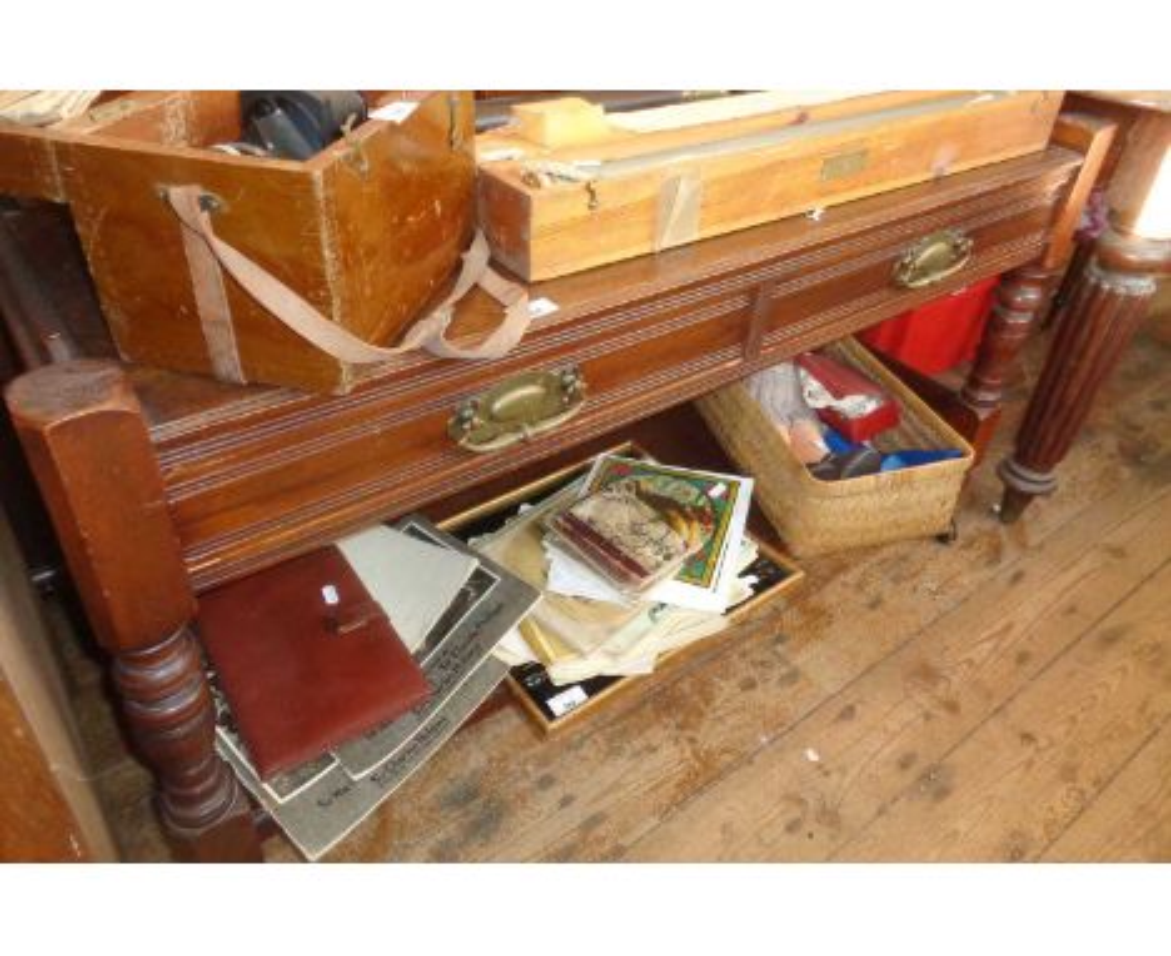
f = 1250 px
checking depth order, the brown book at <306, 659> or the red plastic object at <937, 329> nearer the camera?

The brown book

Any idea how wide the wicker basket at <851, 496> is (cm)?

About 27.0 centimeters

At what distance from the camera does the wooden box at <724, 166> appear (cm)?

About 116.1 centimeters

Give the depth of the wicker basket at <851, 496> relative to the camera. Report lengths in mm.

About 1600 millimeters

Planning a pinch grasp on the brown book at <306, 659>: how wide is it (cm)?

About 19.8 centimeters

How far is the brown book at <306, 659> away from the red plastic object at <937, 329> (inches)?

About 47.7 inches

